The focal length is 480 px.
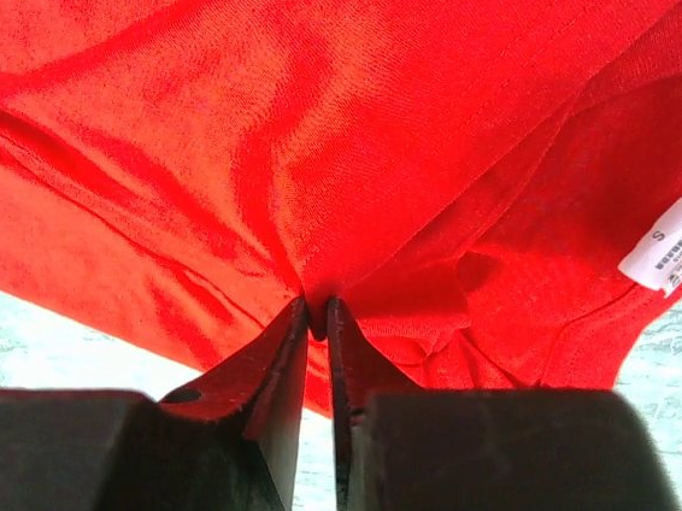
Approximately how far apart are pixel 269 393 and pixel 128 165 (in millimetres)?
102

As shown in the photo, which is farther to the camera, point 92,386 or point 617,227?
point 92,386

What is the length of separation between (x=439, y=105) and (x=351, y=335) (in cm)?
6.4

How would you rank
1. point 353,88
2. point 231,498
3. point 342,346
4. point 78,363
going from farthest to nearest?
point 78,363
point 353,88
point 342,346
point 231,498

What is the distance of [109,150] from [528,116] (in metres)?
0.13

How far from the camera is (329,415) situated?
0.22 meters

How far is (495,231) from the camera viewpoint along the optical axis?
0.500 ft

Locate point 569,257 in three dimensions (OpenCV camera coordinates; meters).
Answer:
(0.072, 0.001, 0.150)

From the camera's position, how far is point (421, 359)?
7.45 inches

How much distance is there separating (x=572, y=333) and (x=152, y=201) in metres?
0.15

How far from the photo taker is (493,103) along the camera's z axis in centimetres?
12.3

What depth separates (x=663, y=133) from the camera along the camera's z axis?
0.411ft

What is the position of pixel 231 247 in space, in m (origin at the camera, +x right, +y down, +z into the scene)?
(-0.038, -0.003, 0.165)

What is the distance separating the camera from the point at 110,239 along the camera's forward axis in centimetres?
18.1

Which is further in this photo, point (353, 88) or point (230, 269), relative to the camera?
point (230, 269)

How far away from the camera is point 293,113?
13.3cm

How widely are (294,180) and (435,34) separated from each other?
5.5cm

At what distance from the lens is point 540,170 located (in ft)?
0.46

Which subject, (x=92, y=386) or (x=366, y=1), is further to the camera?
(x=92, y=386)

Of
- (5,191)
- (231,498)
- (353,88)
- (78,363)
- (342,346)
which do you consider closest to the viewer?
(231,498)

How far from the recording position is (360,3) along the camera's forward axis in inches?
4.49

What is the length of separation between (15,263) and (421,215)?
171mm

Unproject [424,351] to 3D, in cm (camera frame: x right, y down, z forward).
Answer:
(3.3, 3.7, 18.6)
